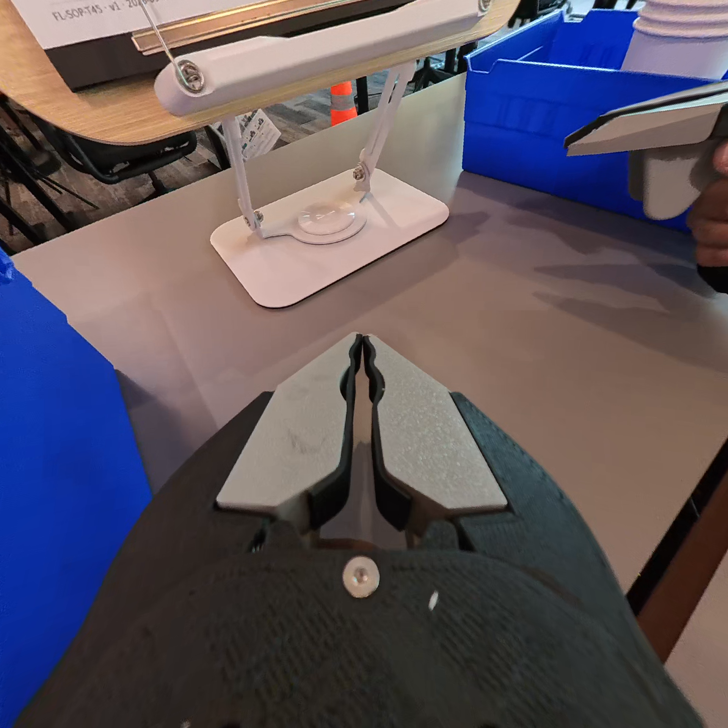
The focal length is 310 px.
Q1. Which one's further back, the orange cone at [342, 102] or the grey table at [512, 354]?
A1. the orange cone

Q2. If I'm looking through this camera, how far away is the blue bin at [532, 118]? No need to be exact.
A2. 0.29 meters

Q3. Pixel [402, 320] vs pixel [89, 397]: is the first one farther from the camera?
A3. yes

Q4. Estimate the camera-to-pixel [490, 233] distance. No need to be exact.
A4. 0.30 meters

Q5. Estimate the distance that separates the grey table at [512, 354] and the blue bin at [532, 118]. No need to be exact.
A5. 0.24 meters

